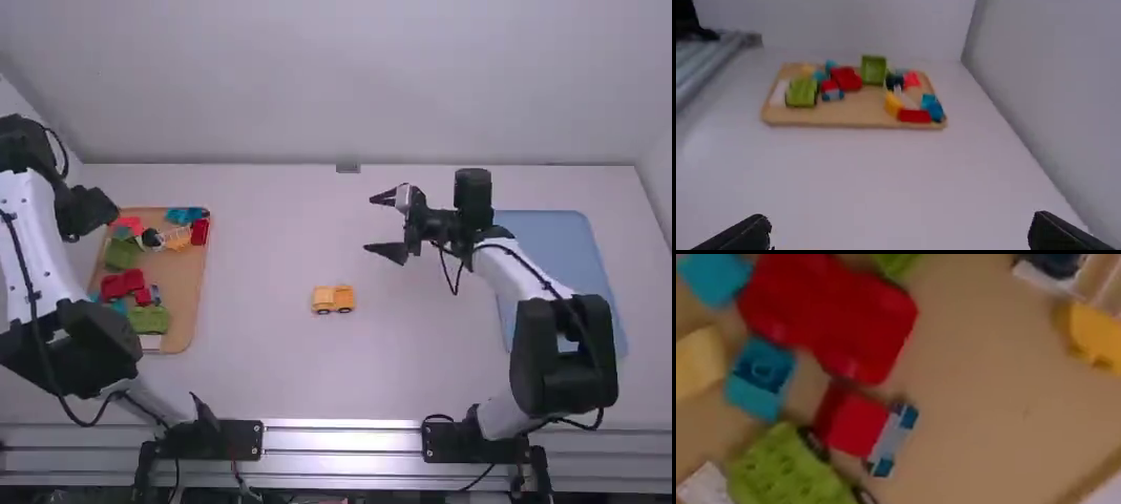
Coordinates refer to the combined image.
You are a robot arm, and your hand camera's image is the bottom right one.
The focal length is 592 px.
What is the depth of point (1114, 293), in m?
0.322
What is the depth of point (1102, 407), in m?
0.345
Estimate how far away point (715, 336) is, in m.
0.355
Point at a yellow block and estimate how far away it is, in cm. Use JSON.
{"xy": [686, 365], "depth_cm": 35.2}
